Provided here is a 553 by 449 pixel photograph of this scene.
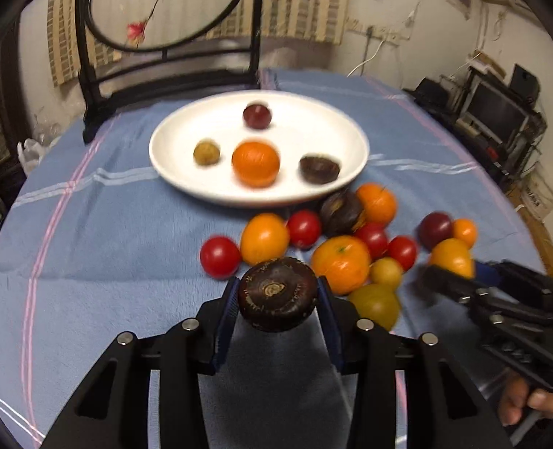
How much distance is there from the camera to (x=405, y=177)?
0.258 meters

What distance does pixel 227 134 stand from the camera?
0.908 ft

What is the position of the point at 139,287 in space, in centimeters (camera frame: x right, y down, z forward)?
(-10.6, 4.8, 14.4)

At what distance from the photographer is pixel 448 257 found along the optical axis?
0.122m

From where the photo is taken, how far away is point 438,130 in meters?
0.381

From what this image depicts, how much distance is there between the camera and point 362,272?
0.142 metres

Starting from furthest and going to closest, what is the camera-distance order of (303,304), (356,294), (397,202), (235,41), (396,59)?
(396,59) > (235,41) > (397,202) > (356,294) > (303,304)

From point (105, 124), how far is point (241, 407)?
0.501 m

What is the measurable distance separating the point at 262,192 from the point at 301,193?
0.051m

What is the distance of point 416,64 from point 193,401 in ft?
5.260

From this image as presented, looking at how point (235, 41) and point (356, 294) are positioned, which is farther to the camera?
point (235, 41)

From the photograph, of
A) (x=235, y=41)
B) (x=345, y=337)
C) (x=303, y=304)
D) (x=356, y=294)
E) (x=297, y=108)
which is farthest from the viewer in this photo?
(x=235, y=41)

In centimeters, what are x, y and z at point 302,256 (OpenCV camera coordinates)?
(2.0, 2.5, 17.6)

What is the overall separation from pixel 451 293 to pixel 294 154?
0.715 ft

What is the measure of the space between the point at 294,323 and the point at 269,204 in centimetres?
10.0

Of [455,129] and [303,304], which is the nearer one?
[303,304]

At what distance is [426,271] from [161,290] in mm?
194

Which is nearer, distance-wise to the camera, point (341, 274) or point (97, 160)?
point (341, 274)

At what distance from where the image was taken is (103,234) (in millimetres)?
169

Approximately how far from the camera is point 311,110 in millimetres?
307

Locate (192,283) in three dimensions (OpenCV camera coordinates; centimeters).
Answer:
(-6.2, 4.4, 15.3)

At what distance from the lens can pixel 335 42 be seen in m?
0.718

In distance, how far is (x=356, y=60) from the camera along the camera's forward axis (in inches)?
35.40
